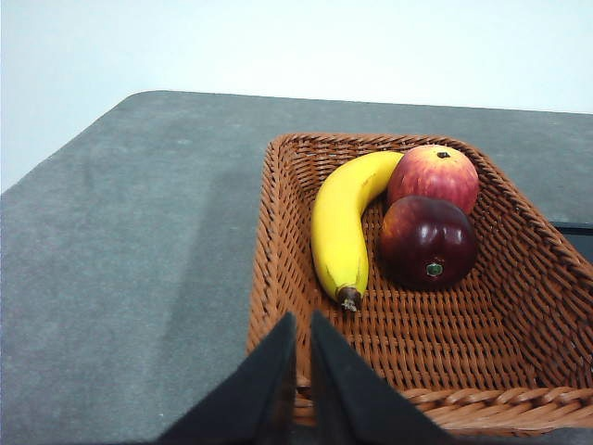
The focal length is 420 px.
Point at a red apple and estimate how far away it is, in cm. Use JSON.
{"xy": [439, 171], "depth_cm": 31.2}
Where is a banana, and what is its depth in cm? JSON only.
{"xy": [338, 247], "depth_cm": 27.0}
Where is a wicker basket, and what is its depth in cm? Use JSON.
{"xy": [488, 354], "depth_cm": 25.3}
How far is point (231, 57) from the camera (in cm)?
66.0
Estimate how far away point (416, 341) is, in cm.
25.6
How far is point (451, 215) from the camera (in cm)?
27.6
